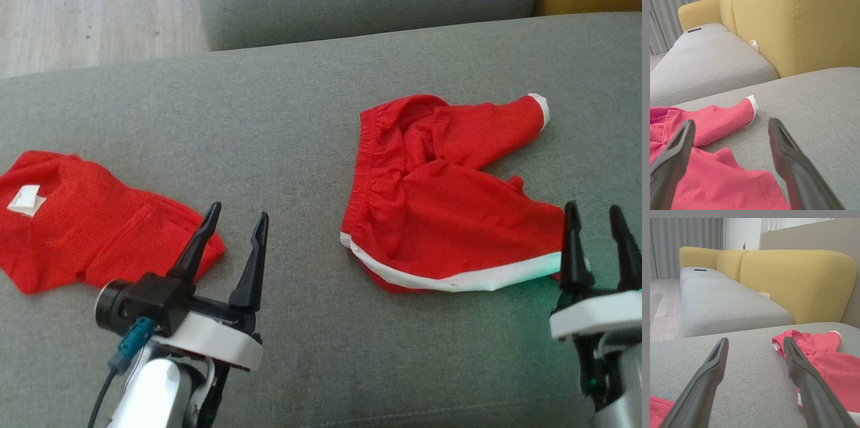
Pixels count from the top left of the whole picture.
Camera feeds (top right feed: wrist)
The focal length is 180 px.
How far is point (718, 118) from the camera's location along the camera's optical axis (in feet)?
0.868

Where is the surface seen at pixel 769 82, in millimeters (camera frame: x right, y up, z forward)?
(34, 55, 465)

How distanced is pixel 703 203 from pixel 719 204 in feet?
0.052

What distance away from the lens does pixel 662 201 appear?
59mm

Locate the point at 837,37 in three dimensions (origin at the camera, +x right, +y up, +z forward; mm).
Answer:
(241, 199, 583)

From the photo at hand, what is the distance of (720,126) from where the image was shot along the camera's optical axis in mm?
248

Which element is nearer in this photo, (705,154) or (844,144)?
(705,154)

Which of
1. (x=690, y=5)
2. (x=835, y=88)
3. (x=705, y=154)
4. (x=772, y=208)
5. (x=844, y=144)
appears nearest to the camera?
(x=772, y=208)

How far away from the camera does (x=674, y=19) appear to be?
320.5 centimetres

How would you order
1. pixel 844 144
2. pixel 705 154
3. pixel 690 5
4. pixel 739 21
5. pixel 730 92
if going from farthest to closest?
pixel 690 5 → pixel 739 21 → pixel 730 92 → pixel 844 144 → pixel 705 154

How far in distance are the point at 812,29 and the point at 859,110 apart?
347mm

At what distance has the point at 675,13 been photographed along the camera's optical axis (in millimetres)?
3169

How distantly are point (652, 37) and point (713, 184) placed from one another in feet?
12.540

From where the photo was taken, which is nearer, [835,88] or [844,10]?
[835,88]

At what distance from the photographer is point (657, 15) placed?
3.100 metres

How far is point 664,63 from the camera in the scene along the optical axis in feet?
2.885

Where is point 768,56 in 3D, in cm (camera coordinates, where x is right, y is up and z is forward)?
(5.4, 20.2, 78.5)

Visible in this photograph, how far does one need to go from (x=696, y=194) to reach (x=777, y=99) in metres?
0.230

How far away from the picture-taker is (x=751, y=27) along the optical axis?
0.974 m

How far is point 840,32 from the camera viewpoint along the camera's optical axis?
577 mm

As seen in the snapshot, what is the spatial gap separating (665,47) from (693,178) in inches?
148.51

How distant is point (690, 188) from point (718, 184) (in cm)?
3.0

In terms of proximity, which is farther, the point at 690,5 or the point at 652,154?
the point at 690,5
